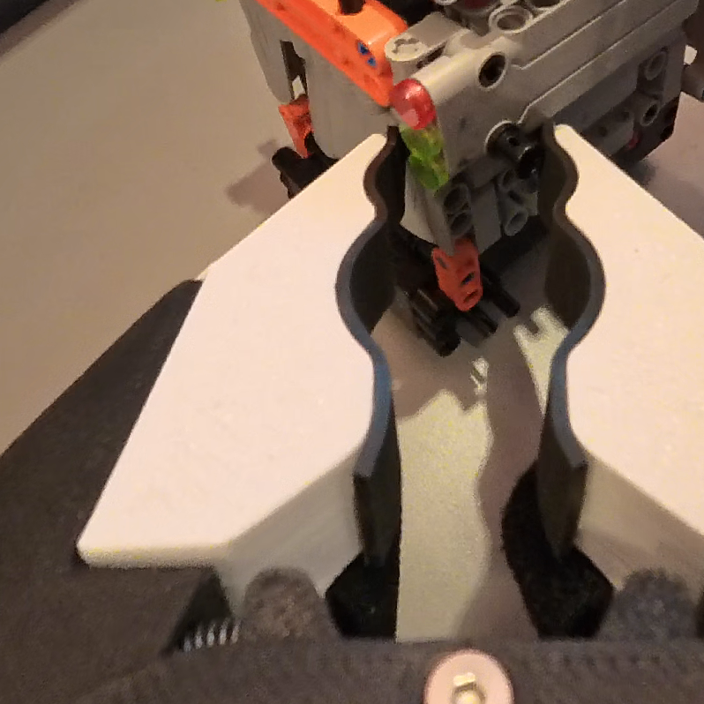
The point at (310, 670) — depth? -> Roughly 2.3 inches from the viewpoint.
How much extra distance from the camera does the point at (3, 335) have compared with the point at (643, 131)? -> Roughly 1.7 inches.
Is the point at (686, 34) less than 9 inches away from where the picture was taken? Yes or no? -> yes
Depth to the point at (52, 503), please. -> 3.0 inches or so.
How far off is the point at (327, 260) from whoever took this picture? -> It's about 3.8 inches away.
quick q: the point at (189, 319) under 2.2 inches from the cam? Yes or no? -> no
The point at (3, 335) is how far from the point at (686, 34)? -> Around 8.2 inches.
